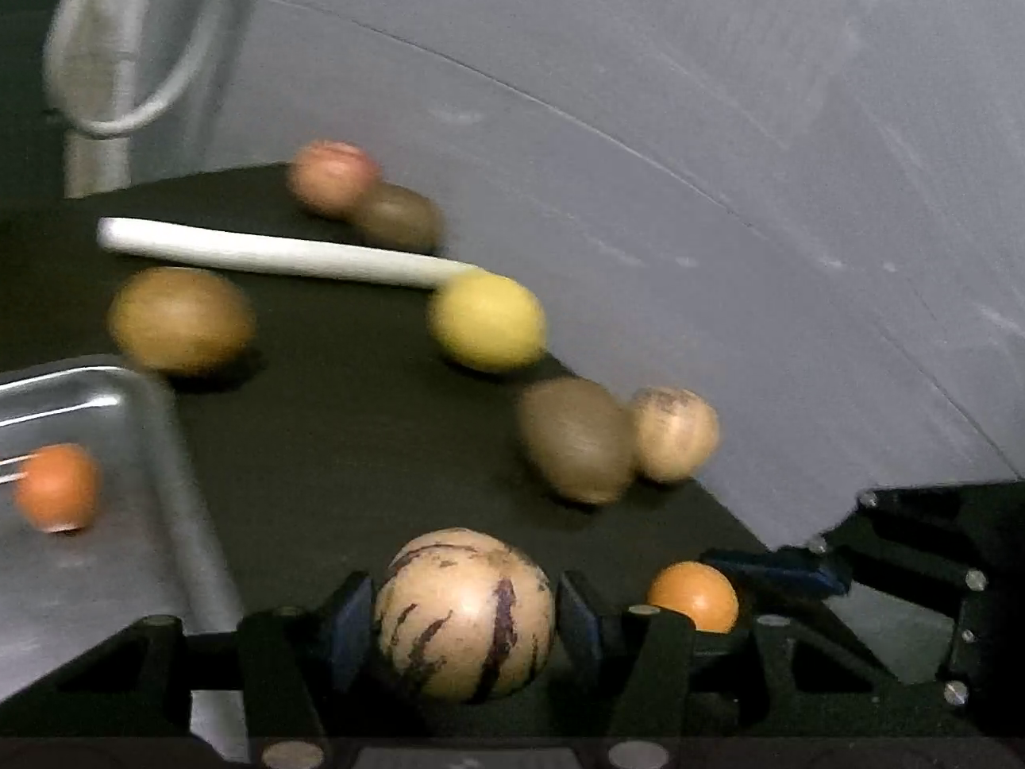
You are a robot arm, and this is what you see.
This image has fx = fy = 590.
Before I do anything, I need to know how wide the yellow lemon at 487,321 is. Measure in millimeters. It measures about 69mm.
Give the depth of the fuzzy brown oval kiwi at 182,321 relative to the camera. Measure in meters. About 0.24m from the camera.
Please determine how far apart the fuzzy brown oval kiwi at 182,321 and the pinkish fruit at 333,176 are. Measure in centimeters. The distance is about 20cm.
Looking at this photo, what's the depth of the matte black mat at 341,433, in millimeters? I'd say 282mm.
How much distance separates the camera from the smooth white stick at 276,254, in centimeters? 34cm, roughly.
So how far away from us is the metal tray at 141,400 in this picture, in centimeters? Roughly 24cm.
